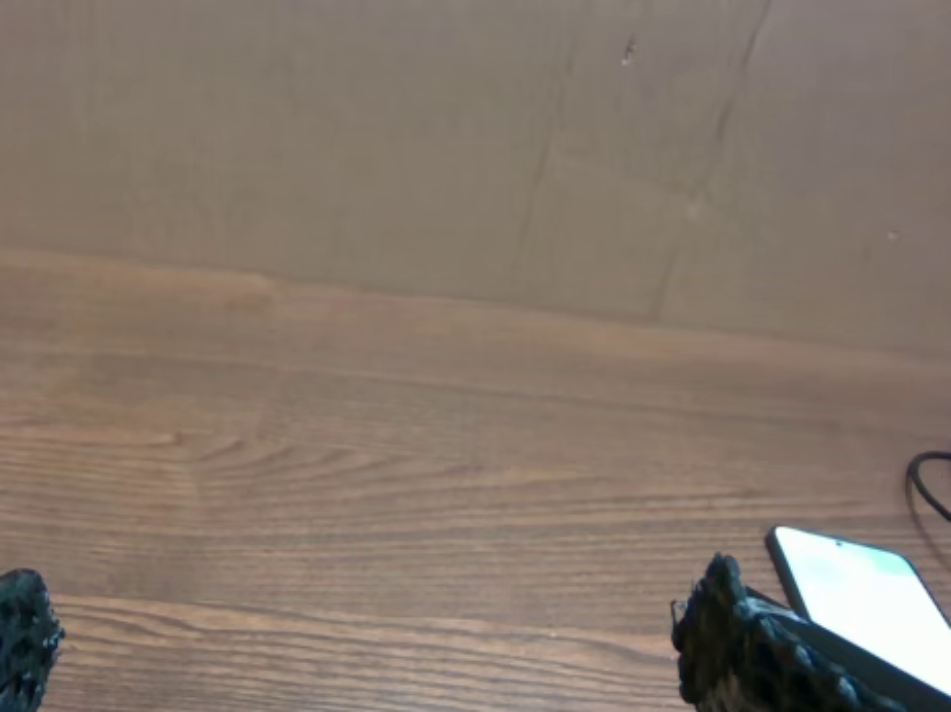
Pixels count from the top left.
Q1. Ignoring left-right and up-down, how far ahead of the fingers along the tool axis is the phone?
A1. 195 millimeters.

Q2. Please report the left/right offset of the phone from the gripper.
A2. Right: 251 millimeters.

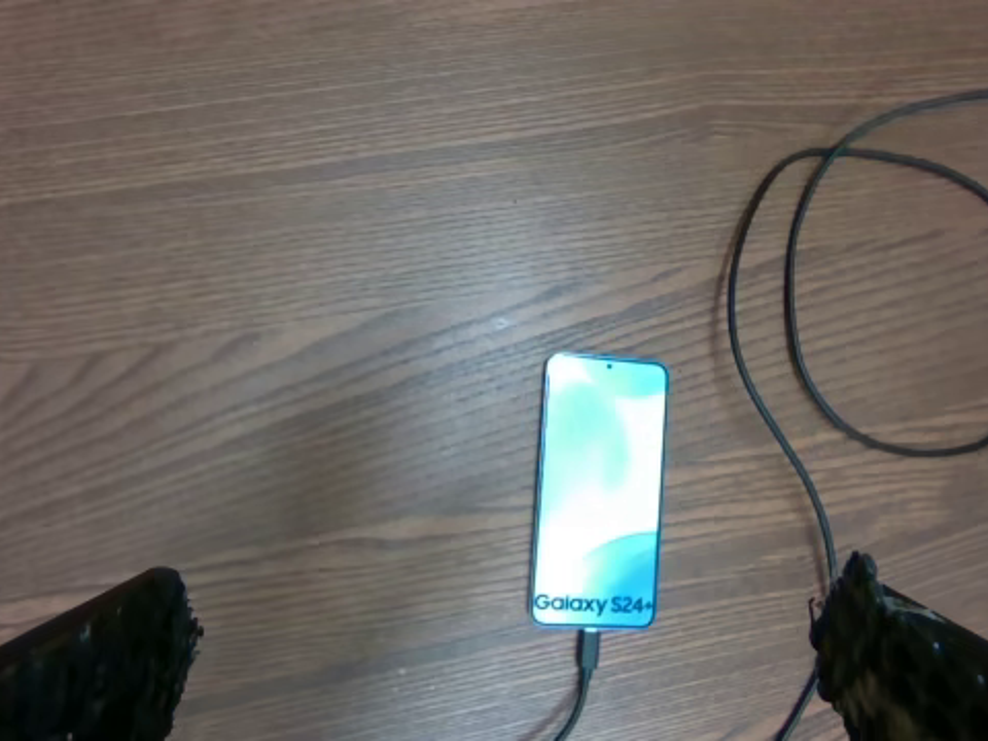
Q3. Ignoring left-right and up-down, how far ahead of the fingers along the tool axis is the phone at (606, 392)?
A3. 282 millimeters.

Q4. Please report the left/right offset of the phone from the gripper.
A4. Right: 52 millimeters.

